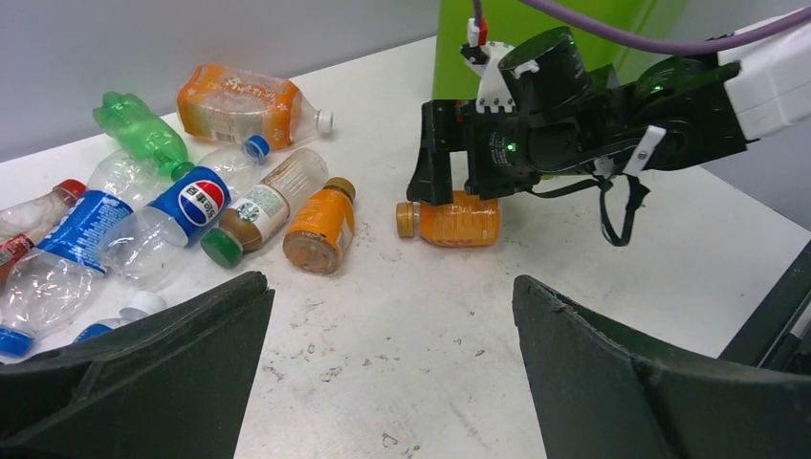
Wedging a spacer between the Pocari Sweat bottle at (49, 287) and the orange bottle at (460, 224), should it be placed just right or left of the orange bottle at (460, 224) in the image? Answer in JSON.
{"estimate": "left"}
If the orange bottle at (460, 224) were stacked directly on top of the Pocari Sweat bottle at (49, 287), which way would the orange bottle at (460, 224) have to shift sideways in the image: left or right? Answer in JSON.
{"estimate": "left"}
